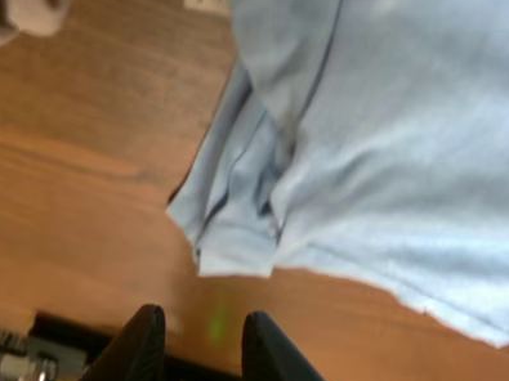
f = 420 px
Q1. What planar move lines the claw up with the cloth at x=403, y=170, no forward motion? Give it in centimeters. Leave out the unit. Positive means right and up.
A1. [+7.1, +0.9]

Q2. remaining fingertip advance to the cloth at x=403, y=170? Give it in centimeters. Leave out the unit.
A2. 6.5

